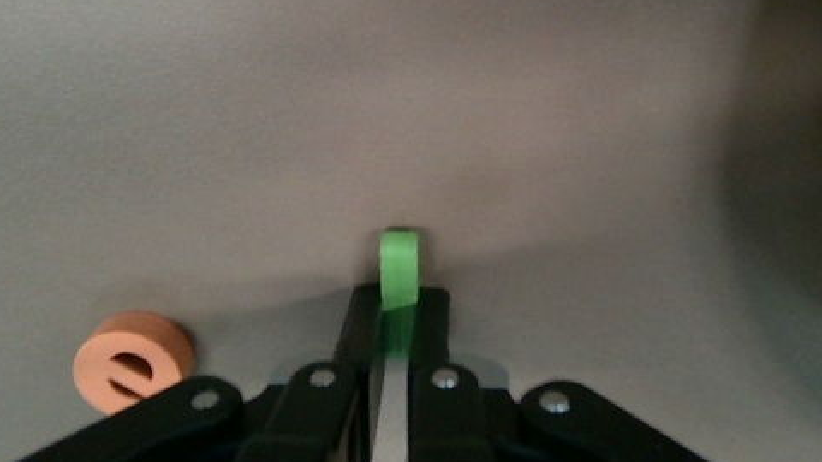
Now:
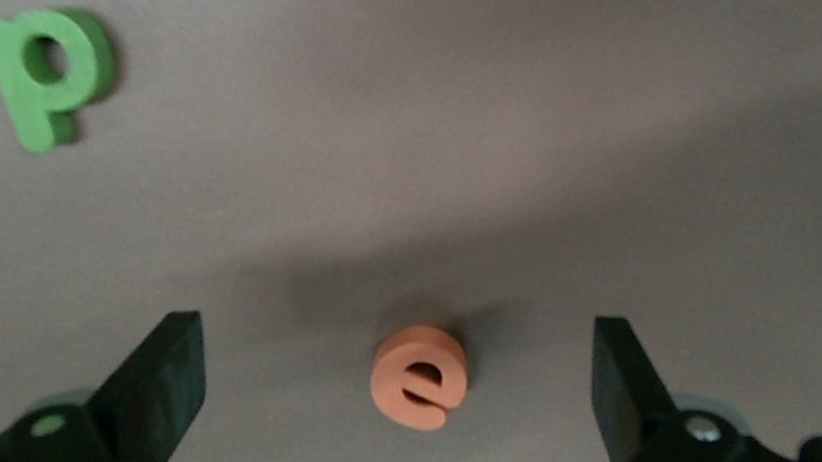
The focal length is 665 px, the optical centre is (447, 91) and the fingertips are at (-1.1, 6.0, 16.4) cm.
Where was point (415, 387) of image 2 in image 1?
[123, 378]
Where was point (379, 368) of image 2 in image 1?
[83, 353]
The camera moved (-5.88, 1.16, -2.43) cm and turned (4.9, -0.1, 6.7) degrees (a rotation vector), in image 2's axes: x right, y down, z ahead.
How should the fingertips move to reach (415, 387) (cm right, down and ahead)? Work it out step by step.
Match in image 1: (123, 378)
Lens distortion: small
With the camera's turn undone = (123, 378) rotated by (-4.9, 0.1, -6.7) degrees = (151, 486)
Shift in x = 151 - 415 = -264 px
Pixels from centre = 151 - 447 = -296 px
Depth = (focal length * move right - pixels from centre * move ahead) / shift = (665 * (-5.88) - (-296) * (-2.43)) / (-264) = (-3910.2 - 719.28) / (-264) = -4629.48 / (-264) = 17.5 cm
Right of the camera = (x - centre x) * depth / focal length = (415 - 447) * 17.5 / 665 = -0.8 cm
Down from the camera = (y - centre y) * depth / focal length = (387 - 91) * 17.5 / 665 = 7.8 cm
Offset = (right, down, depth) - fingertips = (-0.8, 7.8, 17.5) - (-1.1, 6.0, 16.4) = (0.3, 1.8, 1.1) cm
If I closed now, would that point be between the fingertips? no
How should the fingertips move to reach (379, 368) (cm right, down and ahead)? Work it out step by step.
Match in image 1: (83, 353)
Lens distortion: small
With the camera's turn undone = (83, 353) rotated by (-4.9, 0.1, -6.7) degrees = (107, 464)
Shift in x = 107 - 379 = -272 px
Pixels from centre = 107 - 447 = -340 px
Depth = (focal length * move right - pixels from centre * move ahead) / shift = (665 * (-5.88) - (-340) * (-2.43)) / (-272) = (-3910.2 - 826.2) / (-272) = -4736.4 / (-272) = 17.4 cm
Right of the camera = (x - centre x) * depth / focal length = (379 - 447) * 17.4 / 665 = -1.8 cm
Down from the camera = (y - centre y) * depth / focal length = (368 - 91) * 17.4 / 665 = 7.2 cm
Offset = (right, down, depth) - fingertips = (-1.8, 7.2, 17.4) - (-1.1, 6.0, 16.4) = (-0.7, 1.2, 1.0) cm
If I closed now, would that point be between the fingertips? maybe
